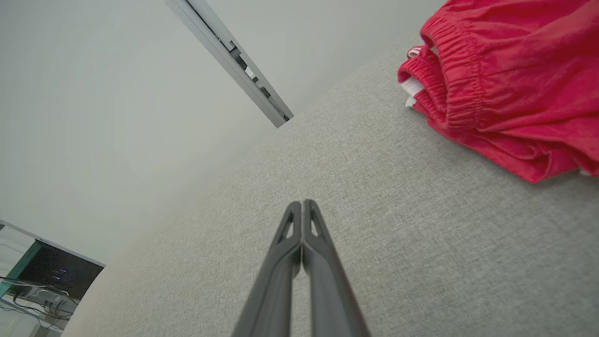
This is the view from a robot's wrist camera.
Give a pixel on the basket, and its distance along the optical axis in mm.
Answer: not in view
Depth of the garment near (505, 80) from the viewer? (Unit: mm)
Answer: 113
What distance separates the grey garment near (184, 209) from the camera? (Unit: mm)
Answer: not in this picture
